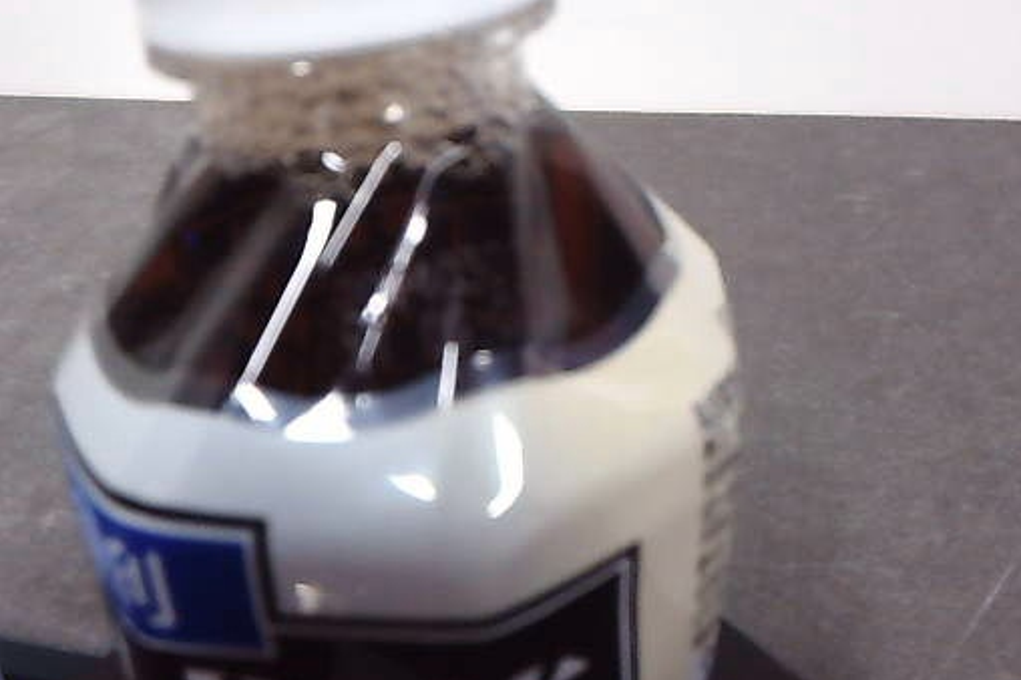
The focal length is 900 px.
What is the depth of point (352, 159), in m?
0.068
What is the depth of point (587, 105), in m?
0.564
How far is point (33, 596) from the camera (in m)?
0.274
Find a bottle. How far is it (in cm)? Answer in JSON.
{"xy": [400, 393], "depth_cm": 6.3}
